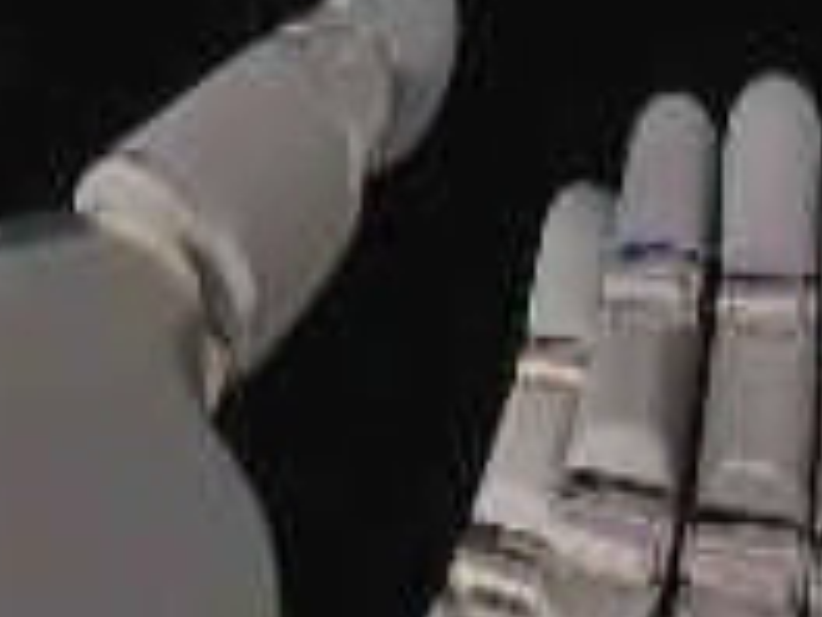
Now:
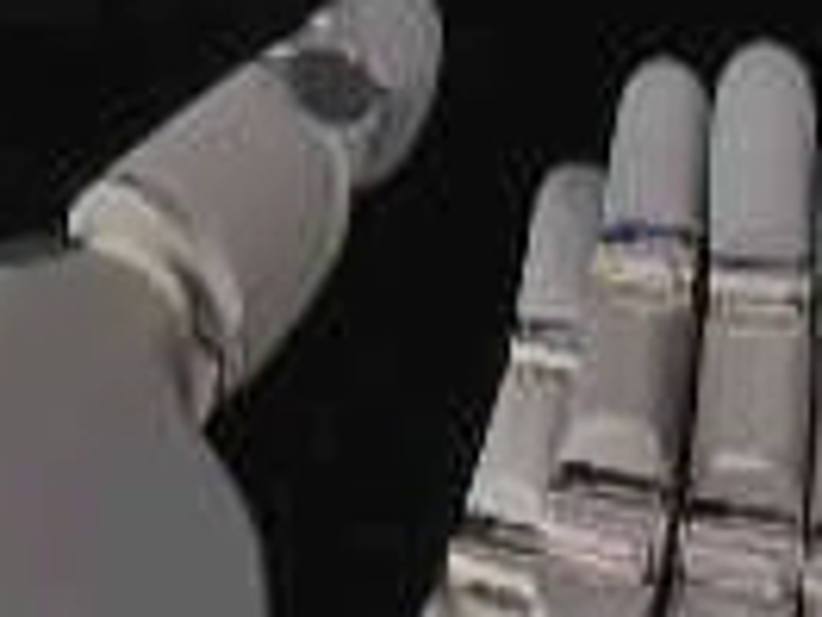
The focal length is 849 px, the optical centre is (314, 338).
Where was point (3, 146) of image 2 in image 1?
[23, 73]
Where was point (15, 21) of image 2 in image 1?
out of view
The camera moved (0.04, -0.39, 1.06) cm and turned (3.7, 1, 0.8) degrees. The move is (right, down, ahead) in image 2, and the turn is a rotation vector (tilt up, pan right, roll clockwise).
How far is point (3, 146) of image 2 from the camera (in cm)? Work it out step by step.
In image 1: (23, 73)
Lens distortion: too large to triangulate
Depth ≈ 70.8 cm
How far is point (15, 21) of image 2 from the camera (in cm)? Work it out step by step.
In image 1: out of view, so can't triangulate
Depth ≈ 75.3 cm
